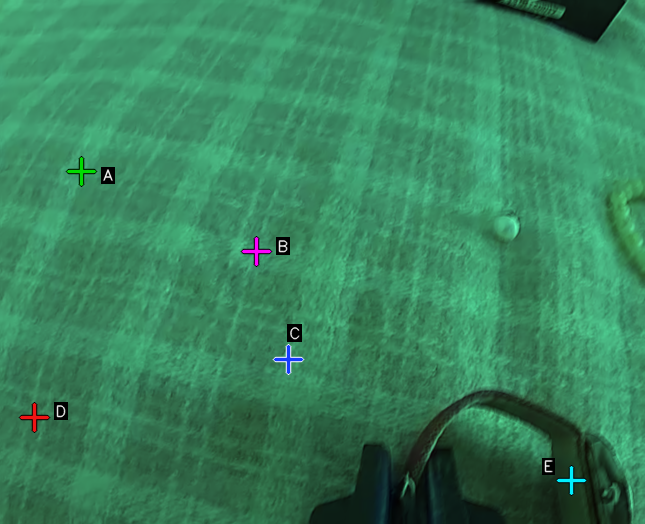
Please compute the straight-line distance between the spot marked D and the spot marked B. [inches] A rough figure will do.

Going straight from the spot marked D to the spot marked B covers 3 inches.

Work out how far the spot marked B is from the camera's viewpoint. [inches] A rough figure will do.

Along the camera's viewing axis, the spot marked B is 6 inches out.

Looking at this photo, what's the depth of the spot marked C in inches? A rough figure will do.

In camera coordinates, the spot marked C has a depth of 5 inches.

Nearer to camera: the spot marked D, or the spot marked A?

Of the two, the spot marked D and the spot marked A, the one nearest the camera is the spot marked D.

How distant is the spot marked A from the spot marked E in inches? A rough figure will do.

Taking depth into account, the spot marked E and the spot marked A are 7 inches apart.

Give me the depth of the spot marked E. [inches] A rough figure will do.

From the lens, the spot marked E is about 4 inches away.

